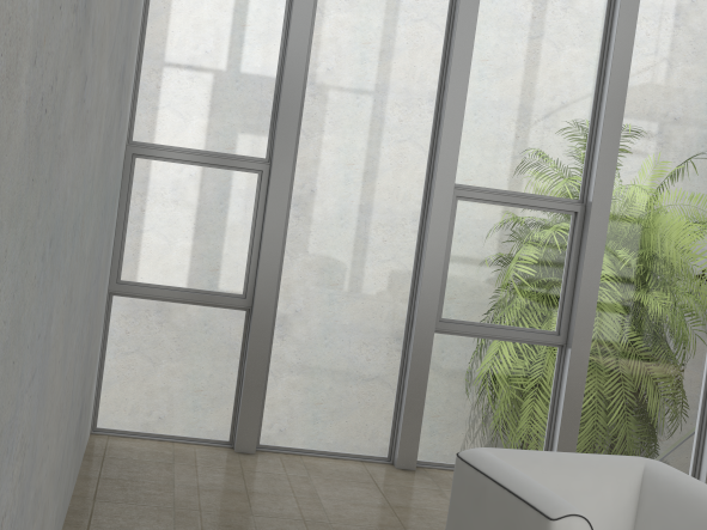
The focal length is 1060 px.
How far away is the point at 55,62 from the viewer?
2054 millimetres

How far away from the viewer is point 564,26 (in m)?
6.08

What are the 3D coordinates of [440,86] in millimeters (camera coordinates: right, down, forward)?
(491, -1006, 5990)

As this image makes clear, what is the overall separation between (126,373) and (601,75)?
10.4 ft

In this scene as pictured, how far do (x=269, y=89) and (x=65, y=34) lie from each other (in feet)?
12.2

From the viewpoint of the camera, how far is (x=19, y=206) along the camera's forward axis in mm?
1808

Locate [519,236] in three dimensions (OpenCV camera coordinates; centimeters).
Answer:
(95, -17, 616)

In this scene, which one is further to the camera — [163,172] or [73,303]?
[163,172]

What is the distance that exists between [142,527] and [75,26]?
8.87 feet

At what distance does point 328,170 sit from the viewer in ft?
19.5

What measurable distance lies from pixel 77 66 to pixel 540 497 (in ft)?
5.97

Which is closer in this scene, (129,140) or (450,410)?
(129,140)

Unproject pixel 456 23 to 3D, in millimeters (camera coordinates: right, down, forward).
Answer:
(568, -1337, 5866)

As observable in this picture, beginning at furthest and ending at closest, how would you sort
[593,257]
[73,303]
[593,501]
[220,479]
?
[593,257]
[220,479]
[593,501]
[73,303]

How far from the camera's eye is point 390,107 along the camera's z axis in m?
5.96

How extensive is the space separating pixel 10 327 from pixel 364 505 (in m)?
3.59

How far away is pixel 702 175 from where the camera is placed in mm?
6310

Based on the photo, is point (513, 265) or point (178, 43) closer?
point (178, 43)

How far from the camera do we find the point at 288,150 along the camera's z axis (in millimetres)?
5767

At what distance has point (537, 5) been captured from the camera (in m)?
6.05

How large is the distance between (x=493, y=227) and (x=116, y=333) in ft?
7.25

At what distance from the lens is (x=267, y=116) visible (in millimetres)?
5845

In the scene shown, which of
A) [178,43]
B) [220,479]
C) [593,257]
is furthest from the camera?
[593,257]
